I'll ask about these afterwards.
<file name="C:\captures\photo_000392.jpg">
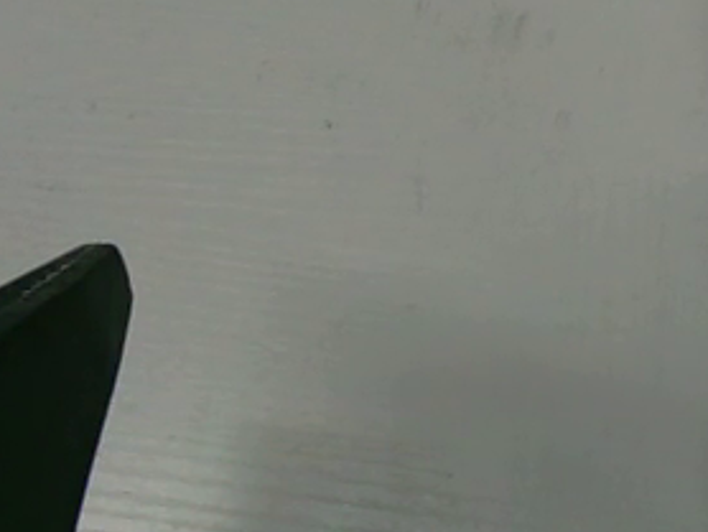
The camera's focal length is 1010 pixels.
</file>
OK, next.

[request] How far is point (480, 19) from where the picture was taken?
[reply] 24.9 centimetres
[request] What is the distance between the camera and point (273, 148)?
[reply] 24.1 centimetres
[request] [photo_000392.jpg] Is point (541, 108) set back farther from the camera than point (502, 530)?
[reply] Yes
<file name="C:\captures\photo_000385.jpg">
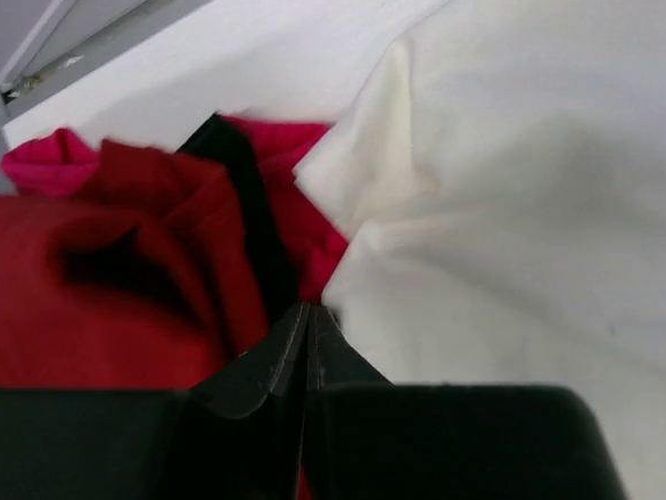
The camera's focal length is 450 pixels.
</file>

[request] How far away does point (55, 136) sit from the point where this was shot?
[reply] 25.5 centimetres
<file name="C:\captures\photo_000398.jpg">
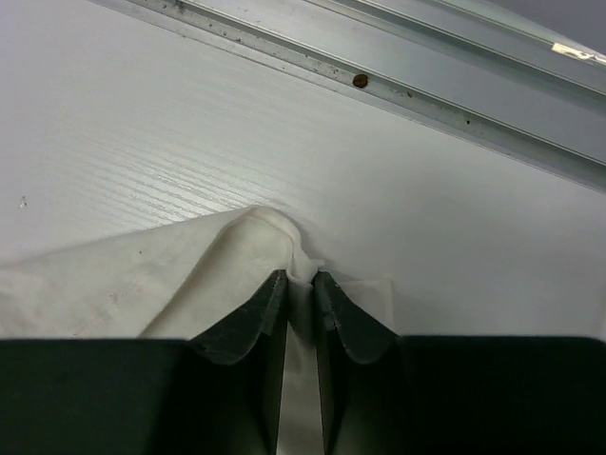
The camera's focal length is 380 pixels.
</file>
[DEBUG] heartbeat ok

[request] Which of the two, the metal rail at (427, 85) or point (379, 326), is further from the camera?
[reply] The metal rail at (427, 85)
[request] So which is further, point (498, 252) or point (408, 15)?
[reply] Point (408, 15)
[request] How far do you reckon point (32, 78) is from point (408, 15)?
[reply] 16.9 centimetres
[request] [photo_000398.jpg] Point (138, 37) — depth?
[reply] 15.9 centimetres
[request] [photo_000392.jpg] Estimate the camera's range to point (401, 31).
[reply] 25.0 centimetres
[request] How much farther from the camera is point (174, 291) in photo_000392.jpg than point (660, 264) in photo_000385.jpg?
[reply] 8.9 centimetres
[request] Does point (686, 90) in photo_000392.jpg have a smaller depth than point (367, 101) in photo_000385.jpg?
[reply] No
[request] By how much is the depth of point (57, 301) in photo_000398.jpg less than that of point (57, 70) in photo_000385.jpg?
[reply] 12.5 centimetres
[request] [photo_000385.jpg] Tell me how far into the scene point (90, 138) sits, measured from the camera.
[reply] 25.8 centimetres
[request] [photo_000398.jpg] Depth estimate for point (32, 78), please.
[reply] 15.7 centimetres
